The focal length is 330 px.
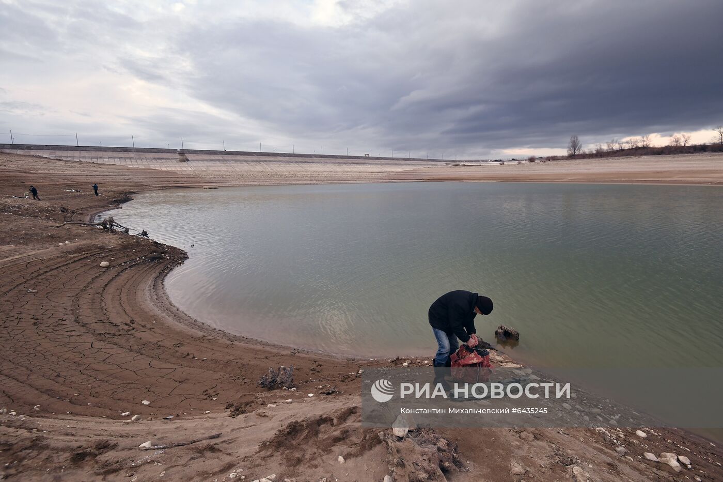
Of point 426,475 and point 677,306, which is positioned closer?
point 426,475

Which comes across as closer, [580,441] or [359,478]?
[359,478]

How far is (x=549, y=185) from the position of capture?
55.3 metres

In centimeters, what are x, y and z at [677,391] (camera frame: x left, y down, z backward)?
(-595, 284, -625)

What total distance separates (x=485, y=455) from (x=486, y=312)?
173 centimetres

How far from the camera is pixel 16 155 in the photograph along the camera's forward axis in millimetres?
55344

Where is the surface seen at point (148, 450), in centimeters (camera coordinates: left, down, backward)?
(252, 247, -391)

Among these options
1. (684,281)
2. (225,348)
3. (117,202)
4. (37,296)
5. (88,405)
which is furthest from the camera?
(117,202)

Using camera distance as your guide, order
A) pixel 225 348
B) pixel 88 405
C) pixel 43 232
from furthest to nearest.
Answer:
1. pixel 43 232
2. pixel 225 348
3. pixel 88 405

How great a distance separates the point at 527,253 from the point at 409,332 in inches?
385

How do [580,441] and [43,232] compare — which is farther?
[43,232]

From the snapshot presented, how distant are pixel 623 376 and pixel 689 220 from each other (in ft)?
73.5

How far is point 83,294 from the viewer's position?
392 inches

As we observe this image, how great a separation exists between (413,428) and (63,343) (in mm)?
7547

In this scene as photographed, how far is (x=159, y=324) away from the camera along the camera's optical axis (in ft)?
28.8

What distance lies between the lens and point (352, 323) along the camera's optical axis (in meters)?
9.41

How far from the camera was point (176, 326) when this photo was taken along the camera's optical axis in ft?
28.7

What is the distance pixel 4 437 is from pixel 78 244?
12.9 meters

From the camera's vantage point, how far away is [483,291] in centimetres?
1130

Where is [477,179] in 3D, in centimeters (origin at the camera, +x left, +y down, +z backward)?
(-2563, -1359, -7325)

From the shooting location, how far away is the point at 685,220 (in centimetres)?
2195

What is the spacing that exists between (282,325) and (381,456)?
20.0 feet

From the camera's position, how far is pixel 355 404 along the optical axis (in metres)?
5.01
